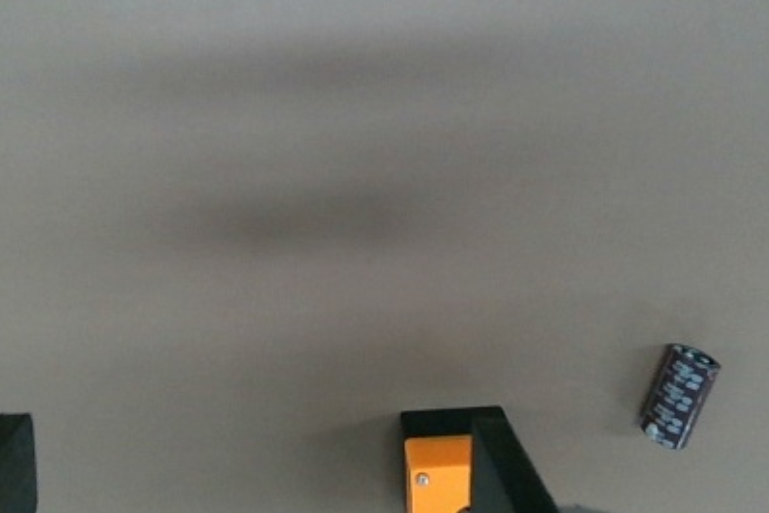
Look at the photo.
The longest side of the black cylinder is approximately 0.066 m.
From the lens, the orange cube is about 0.459 m away.
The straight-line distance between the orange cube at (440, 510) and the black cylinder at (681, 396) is 0.173 m.
